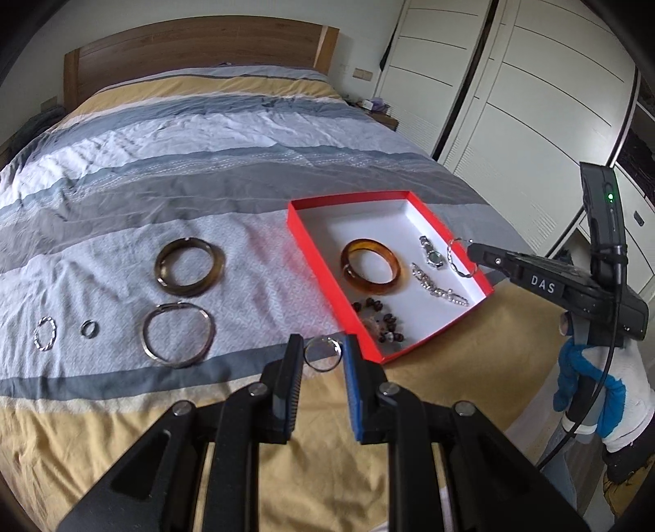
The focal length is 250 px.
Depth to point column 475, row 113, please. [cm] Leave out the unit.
101.3

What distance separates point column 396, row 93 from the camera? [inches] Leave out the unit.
58.1

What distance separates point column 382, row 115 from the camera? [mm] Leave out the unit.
1509

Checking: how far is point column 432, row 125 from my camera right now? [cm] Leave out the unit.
130.6

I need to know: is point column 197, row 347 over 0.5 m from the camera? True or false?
false

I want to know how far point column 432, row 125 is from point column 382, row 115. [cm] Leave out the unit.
39.6

